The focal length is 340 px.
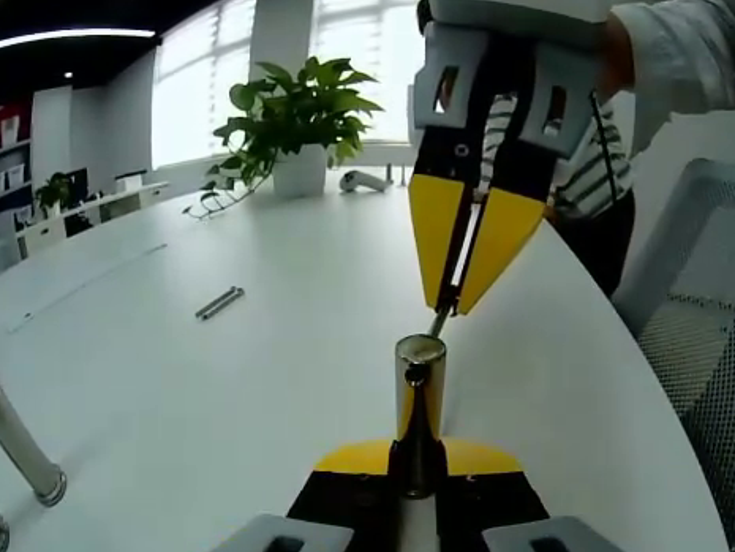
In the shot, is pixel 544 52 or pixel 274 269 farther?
pixel 274 269

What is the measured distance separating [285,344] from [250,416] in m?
0.064

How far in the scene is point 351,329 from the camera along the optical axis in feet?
0.713

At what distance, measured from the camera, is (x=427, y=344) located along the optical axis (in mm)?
97

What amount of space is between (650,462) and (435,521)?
102 mm

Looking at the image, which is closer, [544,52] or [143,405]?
[544,52]

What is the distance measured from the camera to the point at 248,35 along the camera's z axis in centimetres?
251.9

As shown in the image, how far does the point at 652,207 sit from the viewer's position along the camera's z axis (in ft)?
5.072

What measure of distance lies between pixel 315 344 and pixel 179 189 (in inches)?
155.50

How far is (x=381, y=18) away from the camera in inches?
81.04

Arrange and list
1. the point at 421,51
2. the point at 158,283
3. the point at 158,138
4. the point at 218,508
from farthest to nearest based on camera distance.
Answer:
the point at 158,138 → the point at 421,51 → the point at 158,283 → the point at 218,508

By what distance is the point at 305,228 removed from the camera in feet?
1.602

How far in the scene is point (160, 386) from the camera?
0.524 ft

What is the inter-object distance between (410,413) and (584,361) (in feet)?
0.455

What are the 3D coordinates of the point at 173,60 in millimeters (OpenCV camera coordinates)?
(-2451, -2593, 2909)

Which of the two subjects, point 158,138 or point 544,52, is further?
point 158,138

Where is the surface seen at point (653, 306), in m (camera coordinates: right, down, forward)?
(0.241, 0.022, 0.206)

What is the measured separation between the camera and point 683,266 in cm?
18.1

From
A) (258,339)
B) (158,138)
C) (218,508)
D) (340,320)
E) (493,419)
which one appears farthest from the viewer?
(158,138)

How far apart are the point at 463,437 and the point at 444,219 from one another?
92 mm

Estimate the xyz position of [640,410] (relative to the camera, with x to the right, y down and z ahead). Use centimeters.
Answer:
(14.1, 7.0, 12.0)

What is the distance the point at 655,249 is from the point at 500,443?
0.232 meters

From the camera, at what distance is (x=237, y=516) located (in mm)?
92
